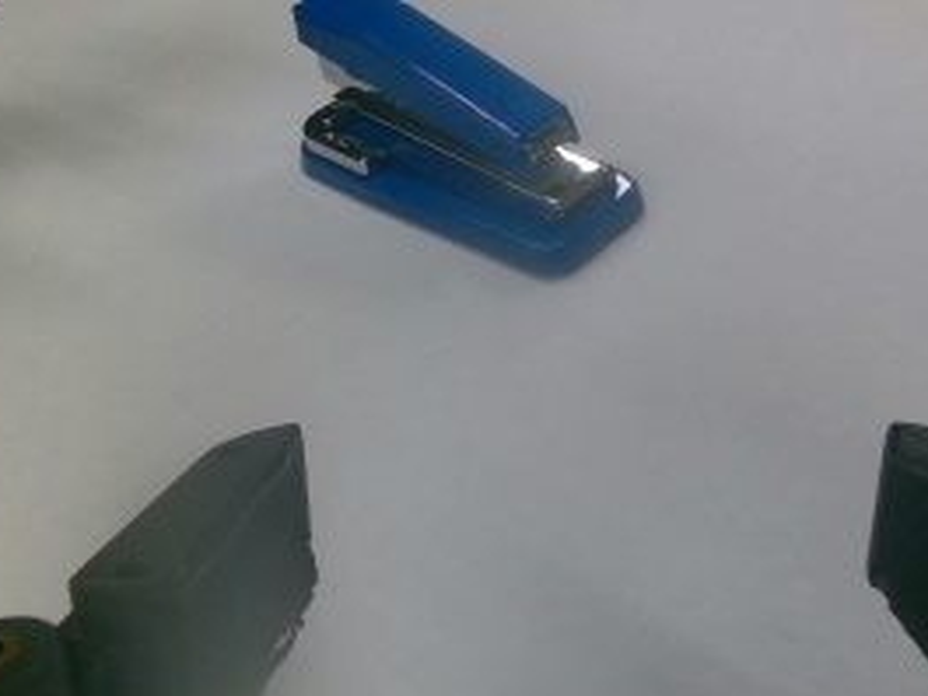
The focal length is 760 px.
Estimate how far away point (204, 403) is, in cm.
21.9
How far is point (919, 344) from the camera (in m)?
0.199
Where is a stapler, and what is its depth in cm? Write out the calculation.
Position in the image: (442, 141)
Endpoints: (413, 218), (491, 62)
Apparent span = √((491 - 413)² + (218 - 62)²) = 174 px
Actual span ≈ 5.5 cm
Distance from the camera = focal length · actual span / apparent span = 760 · 5.5 / 174 = 24.0 cm
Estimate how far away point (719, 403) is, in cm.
19.4
